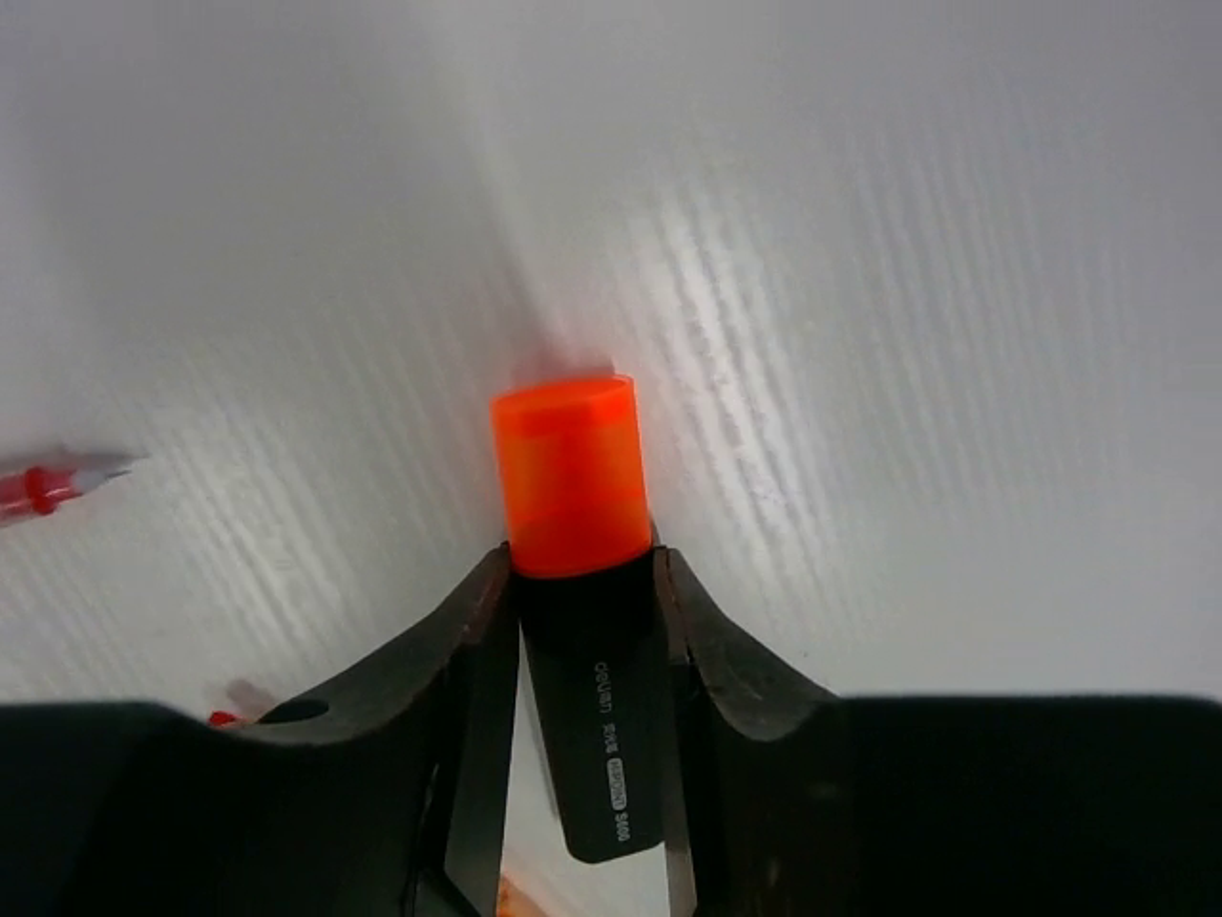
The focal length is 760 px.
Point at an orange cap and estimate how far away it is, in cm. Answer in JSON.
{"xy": [566, 434], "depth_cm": 12.7}
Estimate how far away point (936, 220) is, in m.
0.141
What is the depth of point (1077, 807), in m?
0.031
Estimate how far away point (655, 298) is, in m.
0.139
